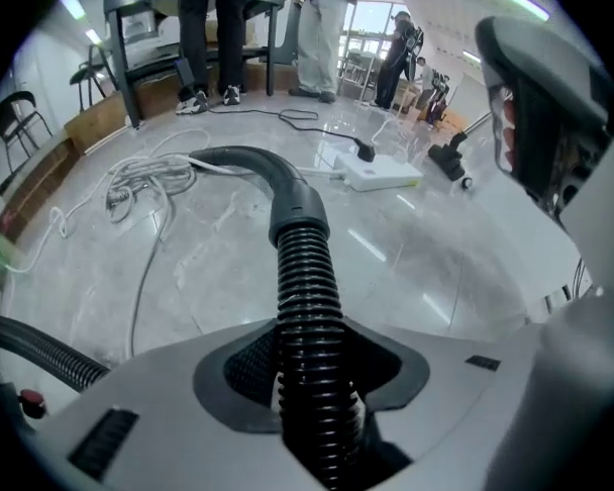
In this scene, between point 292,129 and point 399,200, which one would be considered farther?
point 292,129

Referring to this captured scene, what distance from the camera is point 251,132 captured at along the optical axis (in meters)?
0.344

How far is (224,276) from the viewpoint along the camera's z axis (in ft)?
0.511

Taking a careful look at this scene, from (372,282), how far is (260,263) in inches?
5.47

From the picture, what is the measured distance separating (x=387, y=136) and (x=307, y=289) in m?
0.764

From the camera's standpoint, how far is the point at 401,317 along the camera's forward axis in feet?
0.533

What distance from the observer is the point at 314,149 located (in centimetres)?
33.5

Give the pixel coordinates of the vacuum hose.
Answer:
[308, 287]

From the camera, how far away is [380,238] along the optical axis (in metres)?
0.221

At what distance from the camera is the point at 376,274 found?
0.189 metres

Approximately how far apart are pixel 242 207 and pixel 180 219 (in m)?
0.093

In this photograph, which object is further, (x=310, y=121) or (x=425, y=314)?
(x=310, y=121)

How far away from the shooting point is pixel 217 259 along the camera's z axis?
0.164 metres

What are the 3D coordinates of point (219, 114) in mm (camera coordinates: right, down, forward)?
(-326, -485, 420)

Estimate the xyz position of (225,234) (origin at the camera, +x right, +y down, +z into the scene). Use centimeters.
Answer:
(-10.3, -1.3, 18.1)

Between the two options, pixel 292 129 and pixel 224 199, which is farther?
pixel 292 129

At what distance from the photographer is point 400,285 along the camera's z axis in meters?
0.186

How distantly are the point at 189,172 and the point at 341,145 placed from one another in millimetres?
375
